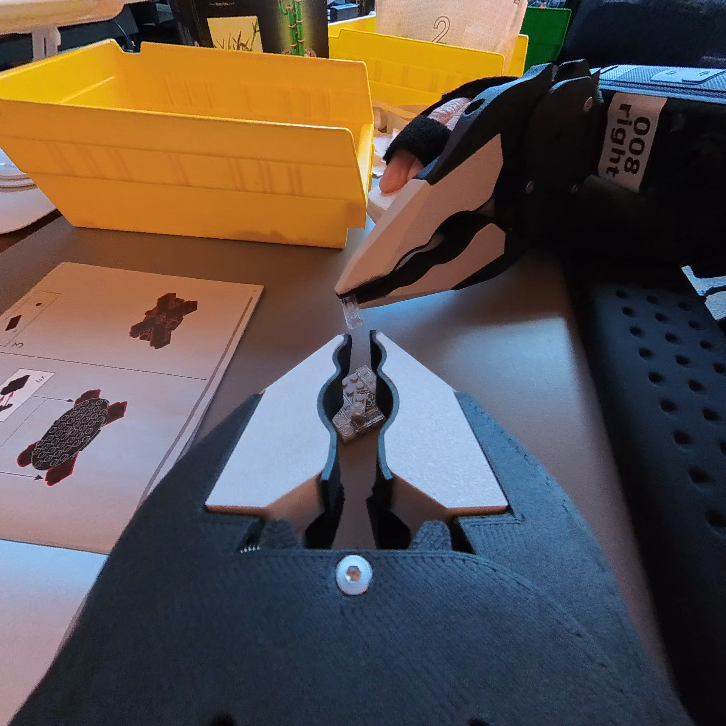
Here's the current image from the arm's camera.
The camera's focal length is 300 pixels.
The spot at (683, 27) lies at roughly 27.3 inches from the camera.
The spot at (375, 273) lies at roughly 5.9 inches from the camera.
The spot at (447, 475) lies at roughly 2.8 inches from the camera.
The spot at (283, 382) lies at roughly 4.0 inches from the camera.
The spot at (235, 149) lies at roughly 8.9 inches from the camera.
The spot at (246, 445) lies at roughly 3.1 inches from the camera.
